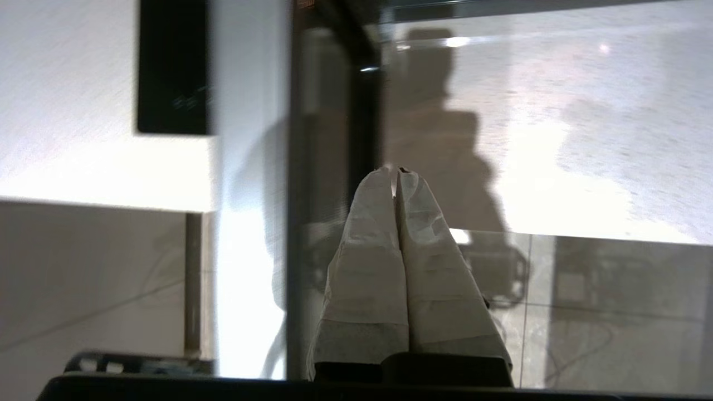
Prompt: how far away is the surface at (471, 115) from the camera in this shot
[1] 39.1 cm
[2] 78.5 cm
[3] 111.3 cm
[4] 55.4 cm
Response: [1] 39.1 cm

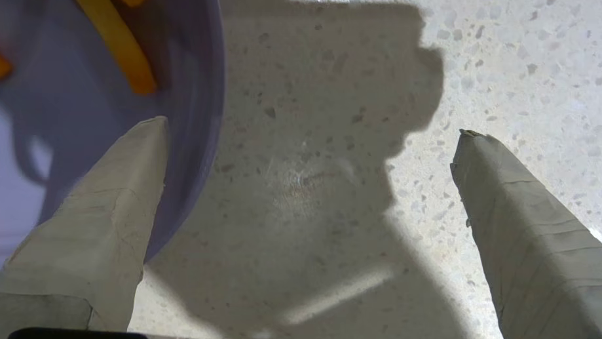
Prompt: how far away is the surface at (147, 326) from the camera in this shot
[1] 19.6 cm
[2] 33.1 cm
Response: [1] 19.6 cm

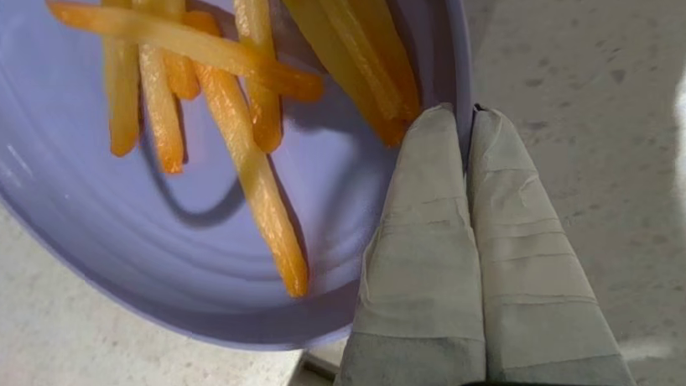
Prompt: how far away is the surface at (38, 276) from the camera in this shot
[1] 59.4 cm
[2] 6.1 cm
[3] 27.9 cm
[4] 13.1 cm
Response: [3] 27.9 cm

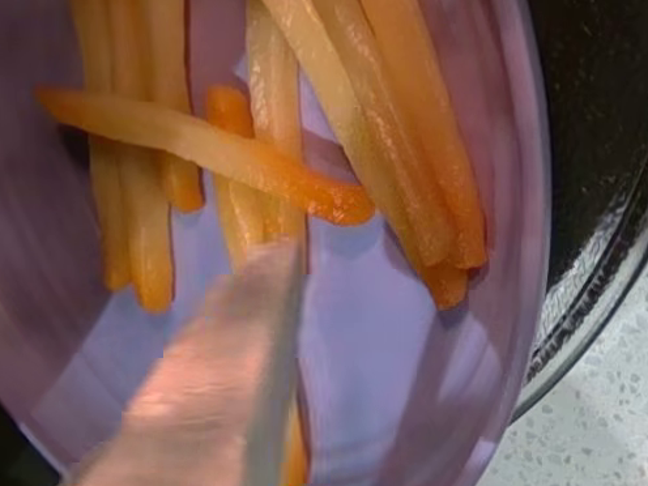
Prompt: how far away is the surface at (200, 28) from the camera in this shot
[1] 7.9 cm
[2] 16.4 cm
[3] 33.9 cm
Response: [2] 16.4 cm

